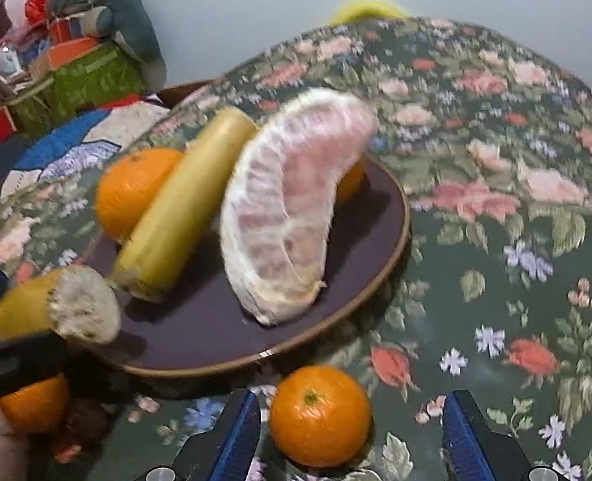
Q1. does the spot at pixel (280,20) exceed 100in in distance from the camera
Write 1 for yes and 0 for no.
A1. 0

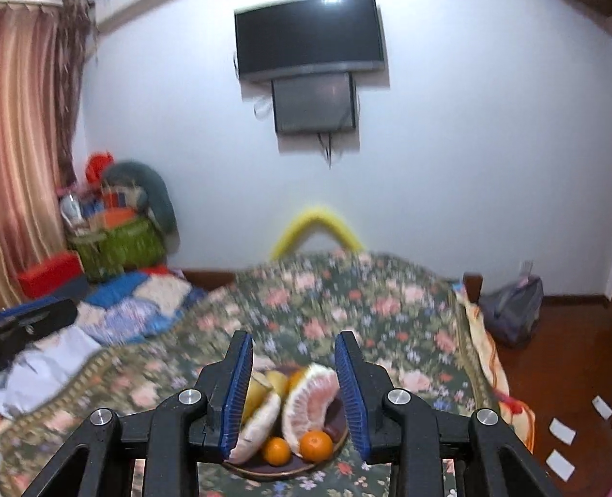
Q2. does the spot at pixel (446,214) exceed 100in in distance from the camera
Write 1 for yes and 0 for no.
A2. 0

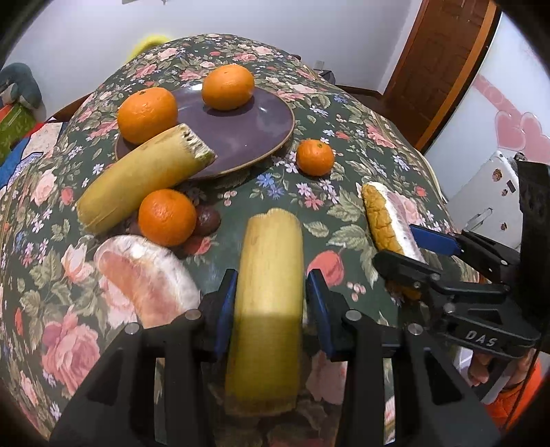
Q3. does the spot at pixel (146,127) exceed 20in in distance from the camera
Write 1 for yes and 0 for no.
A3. 0

